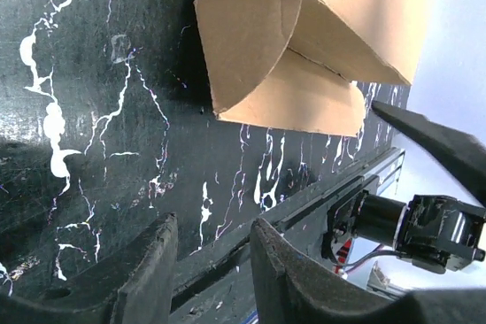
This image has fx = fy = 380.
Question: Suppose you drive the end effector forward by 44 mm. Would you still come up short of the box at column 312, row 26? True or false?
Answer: True.

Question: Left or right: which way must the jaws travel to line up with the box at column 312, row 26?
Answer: Right!

